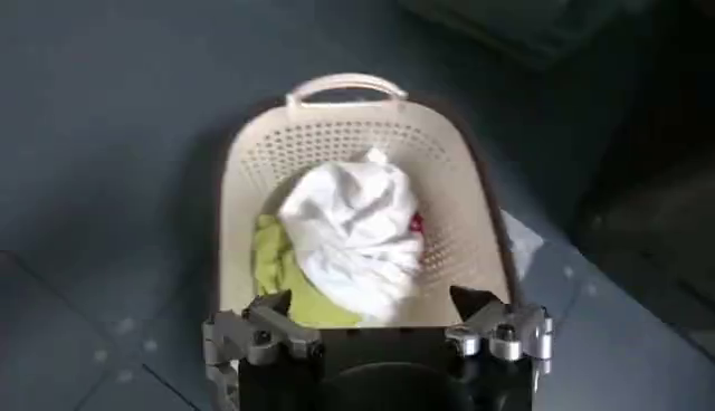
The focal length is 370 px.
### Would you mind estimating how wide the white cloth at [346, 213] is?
approximately 0.163 metres

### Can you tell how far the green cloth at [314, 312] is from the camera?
approximately 0.456 metres

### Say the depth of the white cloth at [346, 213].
approximately 0.490 metres

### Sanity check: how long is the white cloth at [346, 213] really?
approximately 0.228 metres

